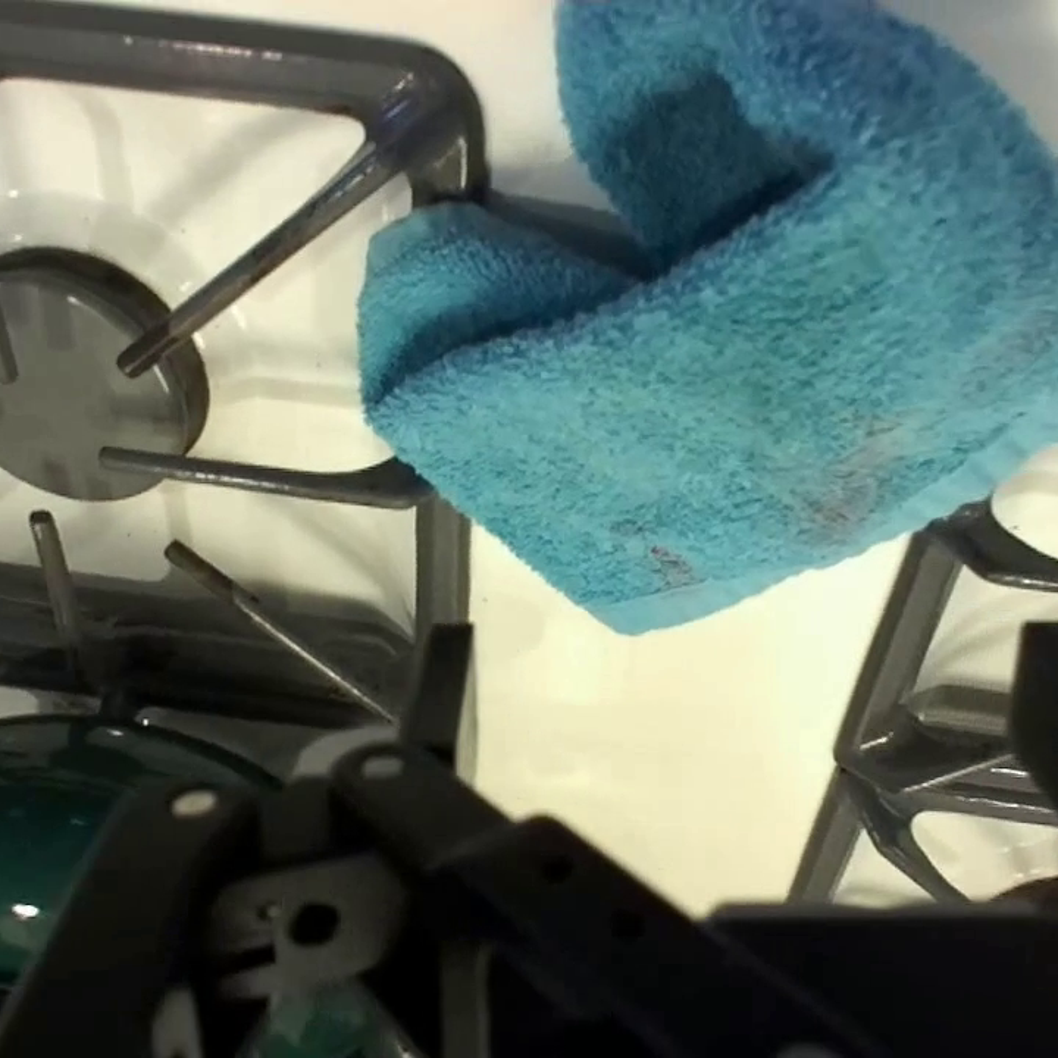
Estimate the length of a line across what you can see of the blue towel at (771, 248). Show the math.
Actual size ~ 14.6 cm
Edges: (392, 447), (1026, 116)
Size in pixels = sqrt((1026 - 392)**2 + (447 - 116)**2) = 715 px
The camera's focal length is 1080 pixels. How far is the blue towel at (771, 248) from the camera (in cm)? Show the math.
Depth = focal length * actual size / size in pixels = 1080 * 14.6 / 715 = 22.1 cm
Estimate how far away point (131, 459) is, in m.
0.33
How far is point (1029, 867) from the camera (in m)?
0.44
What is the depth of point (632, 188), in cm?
23.9
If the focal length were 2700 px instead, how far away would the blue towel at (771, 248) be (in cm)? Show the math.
Depth = focal length * actual size / size in pixels = 2700 * 14.6 / 715 = 55.1 cm
